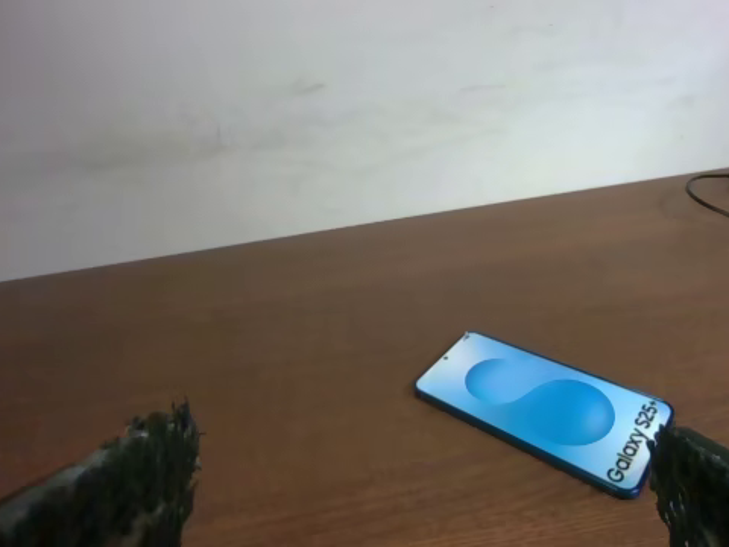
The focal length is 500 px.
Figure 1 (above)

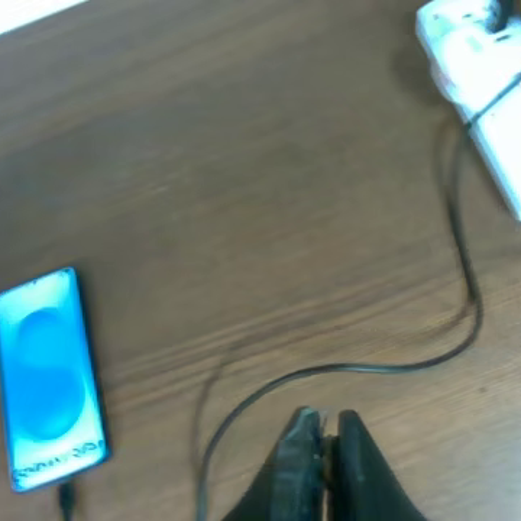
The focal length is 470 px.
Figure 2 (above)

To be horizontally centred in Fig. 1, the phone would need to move left.
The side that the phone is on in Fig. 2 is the left.
